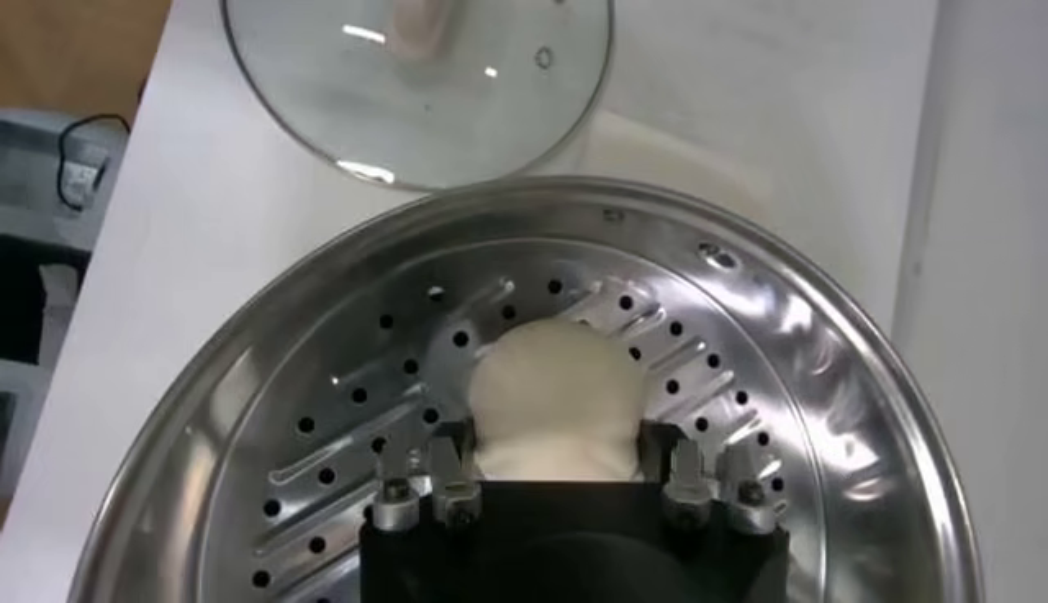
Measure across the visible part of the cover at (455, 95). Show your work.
Actual size ≈ 24.8 cm
Edge pixels: (257, 95), (596, 95)
Size in the image = 596 − 257 = 339 px
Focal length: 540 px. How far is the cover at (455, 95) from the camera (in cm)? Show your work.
Depth = focal length × actual size ÷ size in the image = 540 × 24.8 ÷ 339 = 39.5 cm
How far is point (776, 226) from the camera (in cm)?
44.1
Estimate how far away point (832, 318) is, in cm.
19.6
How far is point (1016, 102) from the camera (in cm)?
48.3
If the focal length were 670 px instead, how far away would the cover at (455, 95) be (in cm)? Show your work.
Depth = focal length × actual size ÷ size in the image = 670 × 24.8 ÷ 339 = 49.0 cm
